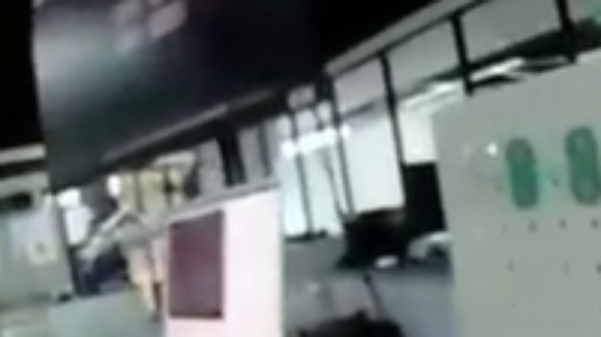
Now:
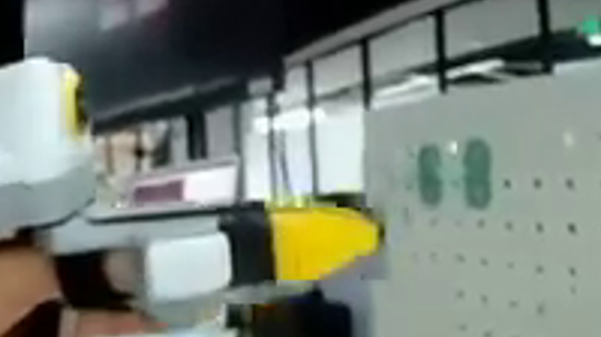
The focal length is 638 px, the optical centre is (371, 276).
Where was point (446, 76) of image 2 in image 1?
[470, 80]
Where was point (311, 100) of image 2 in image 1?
[335, 119]
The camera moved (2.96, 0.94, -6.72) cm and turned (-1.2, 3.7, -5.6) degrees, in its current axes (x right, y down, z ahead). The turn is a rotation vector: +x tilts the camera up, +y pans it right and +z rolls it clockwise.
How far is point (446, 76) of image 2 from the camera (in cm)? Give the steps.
Match in image 1: (470, 80)
Lens distortion: too large to triangulate
Depth by eye ≈ 476.5 cm
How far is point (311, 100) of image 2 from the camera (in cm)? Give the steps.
Match in image 1: (335, 119)
Lens distortion: small
Without the rotation = (335, 119) rotated by (1.2, -3.7, 5.6) degrees = (310, 99)
Disparity in x = 310 - 311 = -1 px, too small to triangulate
Depth by eye ≈ 506.8 cm
